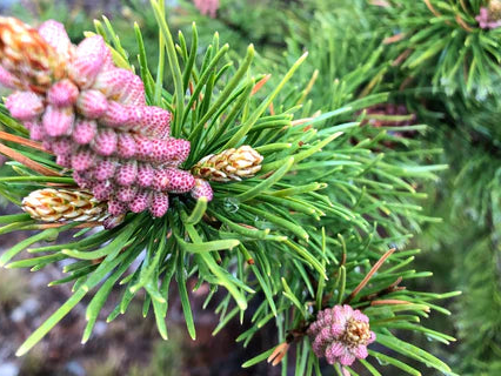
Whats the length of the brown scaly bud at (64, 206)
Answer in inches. About 0.6 in.
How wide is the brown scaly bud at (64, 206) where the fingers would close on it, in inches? About 0.2 in.
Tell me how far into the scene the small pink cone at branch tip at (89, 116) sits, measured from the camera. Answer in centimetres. About 10.0 cm.
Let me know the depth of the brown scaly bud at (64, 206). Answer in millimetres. About 114 mm.
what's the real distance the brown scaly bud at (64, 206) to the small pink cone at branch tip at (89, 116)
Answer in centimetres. About 2.1 cm.
